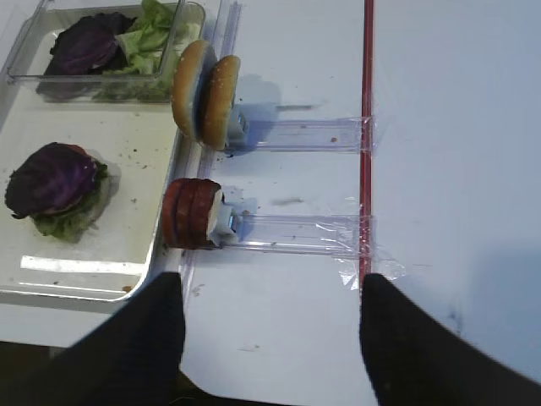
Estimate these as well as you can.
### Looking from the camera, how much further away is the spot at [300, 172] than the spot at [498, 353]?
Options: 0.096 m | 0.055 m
0.096 m

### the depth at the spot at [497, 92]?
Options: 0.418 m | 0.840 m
0.418 m

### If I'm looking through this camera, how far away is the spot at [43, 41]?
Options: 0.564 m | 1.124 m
0.564 m

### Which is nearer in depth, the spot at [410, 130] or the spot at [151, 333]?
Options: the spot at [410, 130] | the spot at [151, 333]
the spot at [151, 333]

